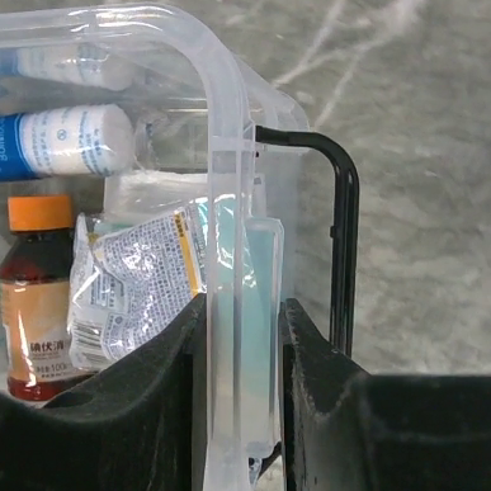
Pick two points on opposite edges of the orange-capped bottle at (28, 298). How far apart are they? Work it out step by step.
Actual size ≈ 3.4 cm
Edges: (0, 301), (69, 296)
Size in pixels = √((69 - 0)² + (301 - 296)²) = 69 px
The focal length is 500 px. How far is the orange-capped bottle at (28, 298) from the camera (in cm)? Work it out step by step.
Distance from the camera = focal length × actual size / size in pixels = 500 × 3.4 / 69 = 24.6 cm
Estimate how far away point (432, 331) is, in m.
0.23
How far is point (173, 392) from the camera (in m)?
0.09
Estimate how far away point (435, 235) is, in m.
0.22
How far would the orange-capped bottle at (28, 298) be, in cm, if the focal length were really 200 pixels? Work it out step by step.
Distance from the camera = focal length × actual size / size in pixels = 200 × 3.4 / 69 = 9.9 cm
